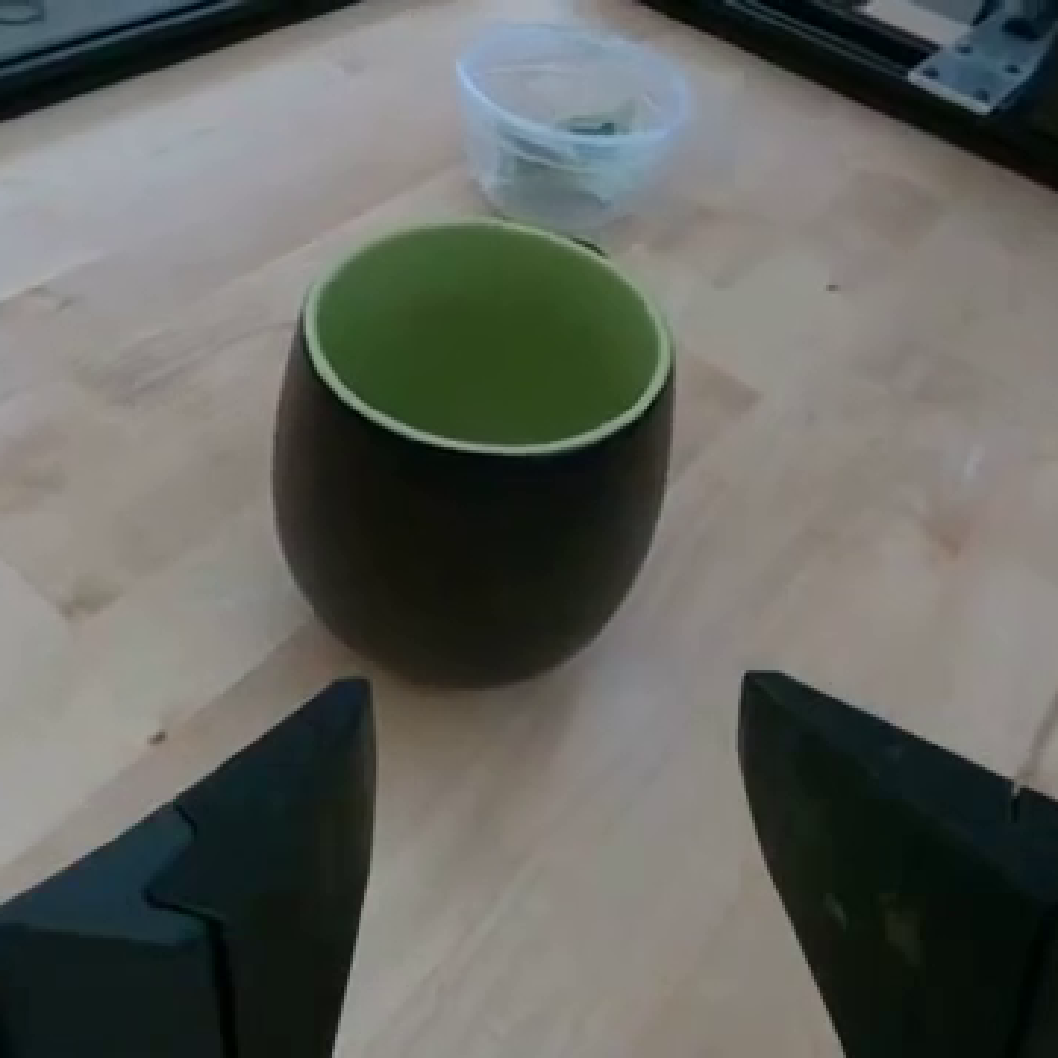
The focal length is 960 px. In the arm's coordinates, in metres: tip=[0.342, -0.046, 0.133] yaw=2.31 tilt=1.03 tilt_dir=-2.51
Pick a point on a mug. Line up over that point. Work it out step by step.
Mug: at (509, 412)
Going straight down, the gripper lands at: (401, 1005)
Offset right in the image ≈ 0.017 m
Offset up in the image ≈ 0.142 m
Image right, in the arm's axes = (cos(yaw), sin(yaw)) = (cos(2.31), sin(2.31)) = (-0.674, 0.739)
Image up, in the arm's axes = (-sin(yaw), cos(yaw)) = (-0.739, -0.674)
Move = offset right × image right + offset up × image up = 0.017 × (-0.674, 0.739) + 0.142 × (-0.739, -0.674) = (-0.116, -0.083) m
Target = tip + move = (0.342, -0.046) + (-0.116, -0.083) = (0.226, -0.129) m
Distance to move = √((-0.116)² + (-0.083)²) = 0.143 m
Lined up to begin with (within 0.02 m)? 0.143 ≥ 0.02, so no
